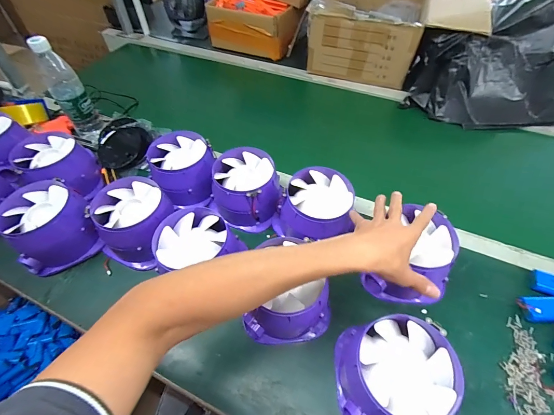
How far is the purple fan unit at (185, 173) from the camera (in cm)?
60.1
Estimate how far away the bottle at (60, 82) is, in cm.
67.7
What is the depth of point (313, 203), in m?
0.485
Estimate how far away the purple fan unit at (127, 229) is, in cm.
52.3
